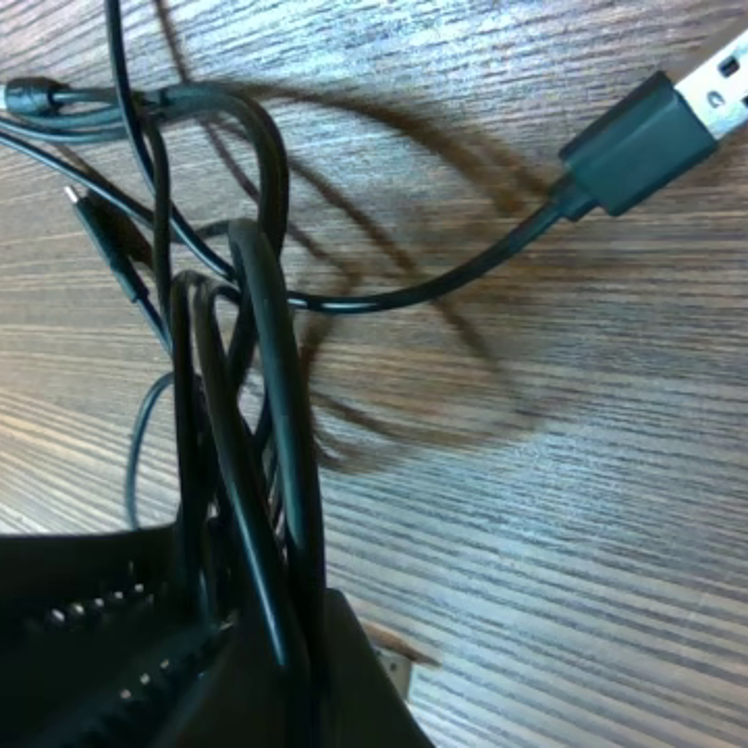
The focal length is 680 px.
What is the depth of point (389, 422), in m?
0.170
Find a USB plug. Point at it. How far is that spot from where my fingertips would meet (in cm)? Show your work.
Where the fingertips would meet: pixel (301, 619), depth: about 9.5 cm
USB plug: pixel (653, 136), depth: about 9.8 cm
Forward = object depth - fingertip depth = 9.8 - 9.5 = 0.3 cm
Right of the fingertips: about 5.2 cm
Down from the fingertips: about -6.9 cm
Distance = sqrt(forward^2 + right^2 + down^2) = sqrt(0.3^2 + 5.2^2 + (-6.9)^2) = 8.6 cm
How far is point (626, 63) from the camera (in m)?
0.104
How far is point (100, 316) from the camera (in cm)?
23.5
